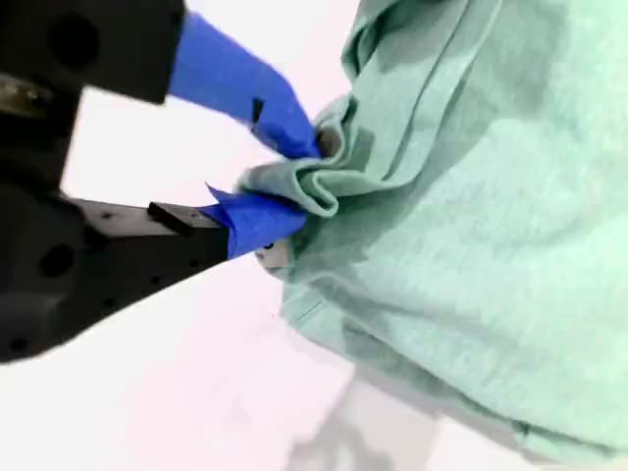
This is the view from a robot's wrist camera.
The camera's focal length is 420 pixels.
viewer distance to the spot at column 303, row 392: 16.4 cm
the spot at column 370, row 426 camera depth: 14.6 cm
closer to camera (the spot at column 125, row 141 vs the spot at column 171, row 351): the spot at column 171, row 351
